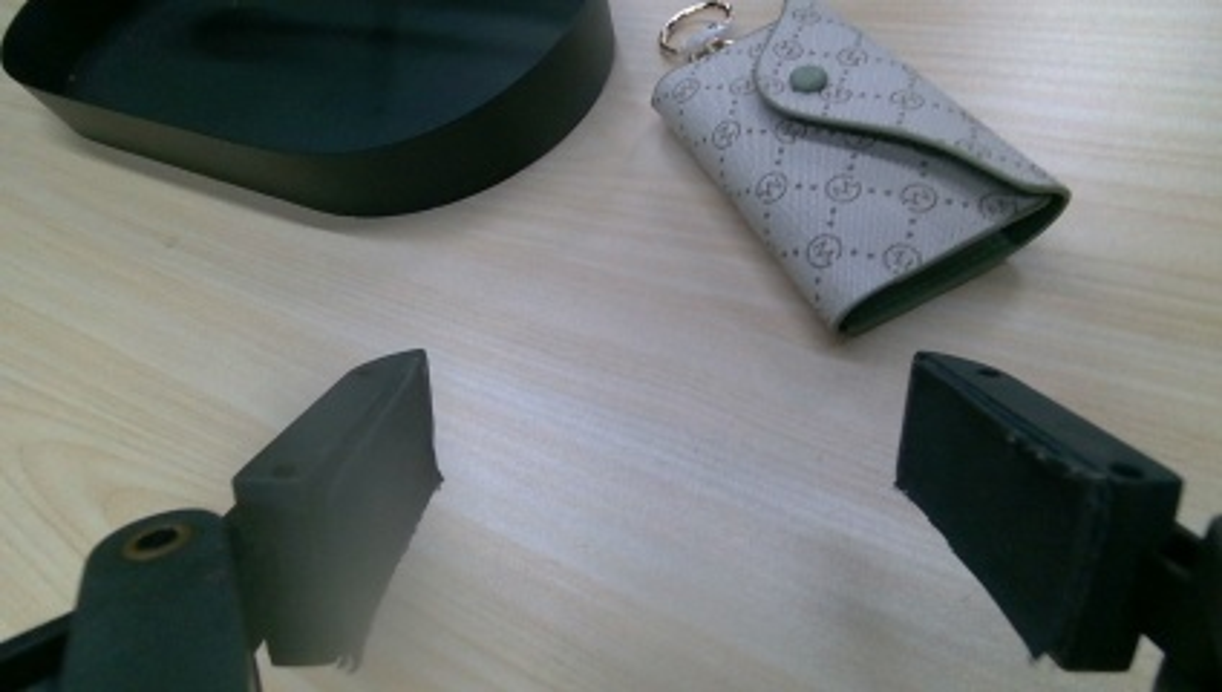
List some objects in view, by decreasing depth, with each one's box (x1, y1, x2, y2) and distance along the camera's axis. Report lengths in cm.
1. black tray: [3, 0, 614, 216]; 24.8 cm
2. gray patterned key pouch: [654, 0, 1069, 334]; 15.7 cm

